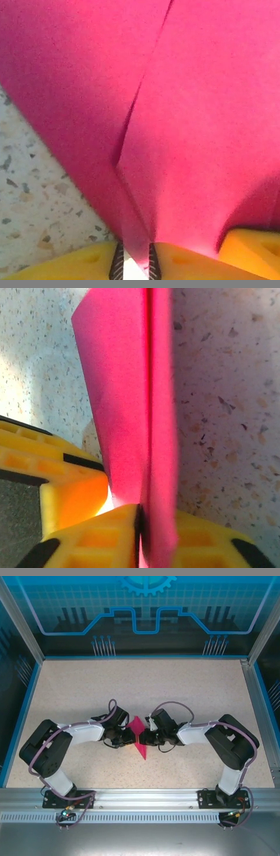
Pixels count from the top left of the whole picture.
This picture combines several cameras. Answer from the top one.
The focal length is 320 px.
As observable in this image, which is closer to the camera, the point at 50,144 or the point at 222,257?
the point at 50,144

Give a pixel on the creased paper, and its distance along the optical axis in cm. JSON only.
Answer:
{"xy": [221, 107], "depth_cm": 8.2}

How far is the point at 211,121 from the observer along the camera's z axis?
8.3 centimetres

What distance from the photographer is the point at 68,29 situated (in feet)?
0.20

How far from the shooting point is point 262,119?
0.288 ft

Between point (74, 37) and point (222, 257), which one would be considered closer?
point (74, 37)

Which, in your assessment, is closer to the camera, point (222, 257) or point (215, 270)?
point (215, 270)

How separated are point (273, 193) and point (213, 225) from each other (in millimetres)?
22

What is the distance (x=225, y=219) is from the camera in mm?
99

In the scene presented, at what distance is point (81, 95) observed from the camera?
0.07m

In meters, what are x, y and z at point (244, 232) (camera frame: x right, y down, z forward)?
(0.031, 0.028, 0.095)

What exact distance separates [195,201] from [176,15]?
1.98 inches

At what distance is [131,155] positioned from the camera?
7.9cm

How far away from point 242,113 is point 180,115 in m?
0.02

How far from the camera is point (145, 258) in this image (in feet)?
0.32

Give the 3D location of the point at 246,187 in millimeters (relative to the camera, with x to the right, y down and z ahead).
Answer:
(32, 14, 96)

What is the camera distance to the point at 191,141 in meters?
0.08
